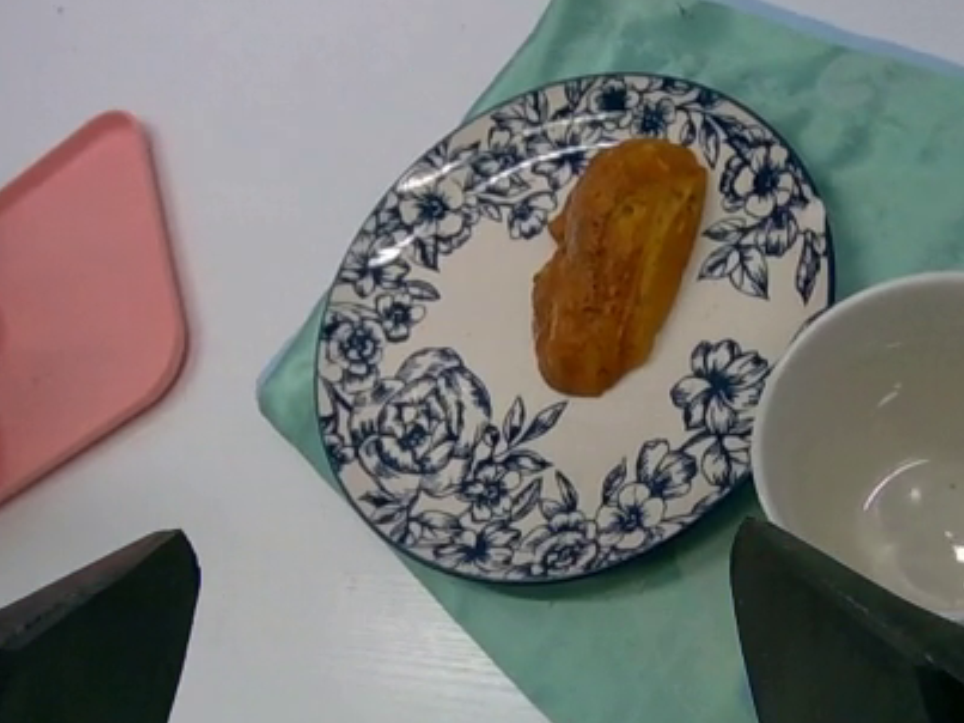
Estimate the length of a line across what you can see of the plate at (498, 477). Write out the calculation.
Actual span ~ 21.2 cm
Opposite edges: (449, 571), (680, 80)
Apparent span = sqrt((680 - 449)**2 + (571 - 80)**2) = 543 px
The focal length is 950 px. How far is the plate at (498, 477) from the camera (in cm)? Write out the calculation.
Distance = focal length * actual span / apparent span = 950 * 21.2 / 543 = 37.1 cm
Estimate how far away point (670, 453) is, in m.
0.336
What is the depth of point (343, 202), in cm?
47.1
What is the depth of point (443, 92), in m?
0.466
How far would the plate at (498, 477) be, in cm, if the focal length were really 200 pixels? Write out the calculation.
Distance = focal length * actual span / apparent span = 200 * 21.2 / 543 = 7.8 cm
